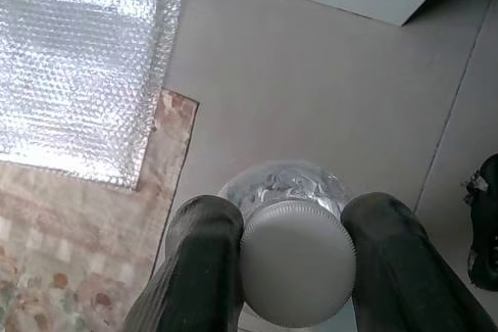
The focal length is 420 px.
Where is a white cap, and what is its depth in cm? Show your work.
Pixel: (297, 259)
Edge pixels: (297, 200), (297, 327)
Size in the image = 327 − 200 = 127 px
Physical size ≈ 2.8 cm
Depth = focal length × physical size / size in the image = 420 × 2.8 / 127 = 9.3 cm
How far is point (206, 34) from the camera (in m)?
0.593
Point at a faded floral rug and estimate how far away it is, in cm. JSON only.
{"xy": [45, 254], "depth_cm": 65.6}
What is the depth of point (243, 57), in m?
0.596
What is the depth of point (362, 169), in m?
0.614
